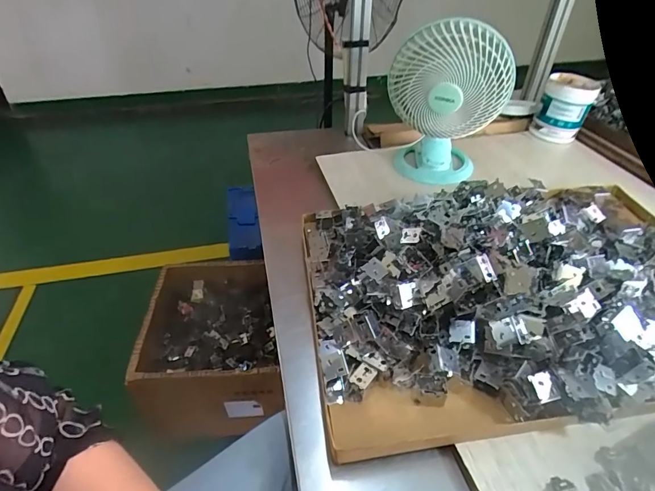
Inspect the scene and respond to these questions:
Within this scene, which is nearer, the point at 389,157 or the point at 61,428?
the point at 61,428

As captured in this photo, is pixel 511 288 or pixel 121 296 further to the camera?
pixel 121 296

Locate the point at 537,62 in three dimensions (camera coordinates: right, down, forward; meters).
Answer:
(0.666, -0.581, 1.281)

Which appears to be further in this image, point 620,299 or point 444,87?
point 444,87

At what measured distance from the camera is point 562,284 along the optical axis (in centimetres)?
49.9

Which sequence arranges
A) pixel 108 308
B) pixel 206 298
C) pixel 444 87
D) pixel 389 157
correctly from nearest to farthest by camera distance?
1. pixel 444 87
2. pixel 389 157
3. pixel 206 298
4. pixel 108 308

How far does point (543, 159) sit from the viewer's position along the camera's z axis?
114.8cm

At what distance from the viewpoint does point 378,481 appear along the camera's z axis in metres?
0.458

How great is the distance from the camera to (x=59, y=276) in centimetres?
176.0

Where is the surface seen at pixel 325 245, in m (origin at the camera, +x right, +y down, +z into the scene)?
(-0.003, 0.000, 0.685)

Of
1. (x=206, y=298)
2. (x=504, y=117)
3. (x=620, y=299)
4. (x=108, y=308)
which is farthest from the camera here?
(x=108, y=308)

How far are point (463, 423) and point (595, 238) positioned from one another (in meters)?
0.375

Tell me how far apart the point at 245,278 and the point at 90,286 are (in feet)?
2.770

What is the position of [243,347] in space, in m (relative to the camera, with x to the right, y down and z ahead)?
(-0.245, 0.298, 1.183)

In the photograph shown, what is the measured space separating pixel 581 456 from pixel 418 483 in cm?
19.0

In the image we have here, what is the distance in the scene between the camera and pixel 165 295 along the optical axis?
1354 mm

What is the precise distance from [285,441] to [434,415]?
0.645 feet

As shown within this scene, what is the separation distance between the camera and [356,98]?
1132 millimetres

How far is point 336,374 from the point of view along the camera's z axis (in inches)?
19.24

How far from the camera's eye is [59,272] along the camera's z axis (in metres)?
1.769

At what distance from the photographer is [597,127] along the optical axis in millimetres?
1144

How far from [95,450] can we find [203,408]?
0.799 m

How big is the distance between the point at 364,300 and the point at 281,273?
23.4 centimetres
